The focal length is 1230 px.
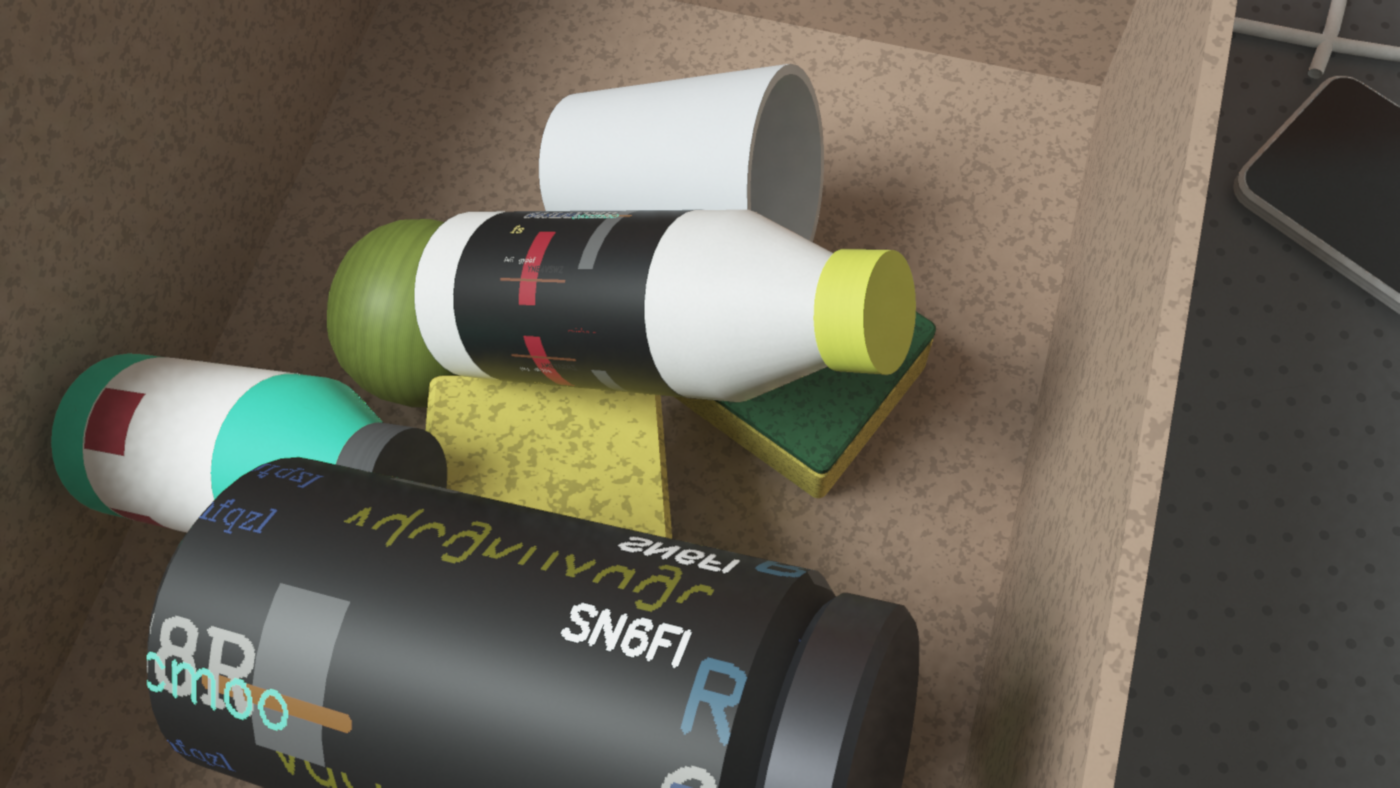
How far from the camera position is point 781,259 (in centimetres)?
29.9

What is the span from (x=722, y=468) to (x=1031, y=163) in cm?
16.7

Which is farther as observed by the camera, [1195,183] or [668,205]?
[668,205]

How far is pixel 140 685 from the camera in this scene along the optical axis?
40.2 cm

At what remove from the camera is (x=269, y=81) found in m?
0.441

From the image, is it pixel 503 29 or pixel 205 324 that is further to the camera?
pixel 503 29

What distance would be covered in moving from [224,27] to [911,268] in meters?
0.249

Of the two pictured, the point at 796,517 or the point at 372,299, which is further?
the point at 796,517

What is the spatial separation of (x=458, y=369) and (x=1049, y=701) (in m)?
0.188

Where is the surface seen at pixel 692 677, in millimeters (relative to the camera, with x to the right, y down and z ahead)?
(-1, 49, 212)

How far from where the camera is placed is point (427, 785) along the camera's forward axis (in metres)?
0.227

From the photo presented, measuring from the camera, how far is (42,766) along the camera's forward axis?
394mm

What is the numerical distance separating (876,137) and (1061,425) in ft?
0.530

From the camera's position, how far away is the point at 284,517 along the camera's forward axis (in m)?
0.252

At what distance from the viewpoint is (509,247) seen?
33.5cm

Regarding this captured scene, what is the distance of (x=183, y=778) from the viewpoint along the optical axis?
1.280ft

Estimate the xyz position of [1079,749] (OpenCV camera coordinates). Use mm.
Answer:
(70, 66, 229)
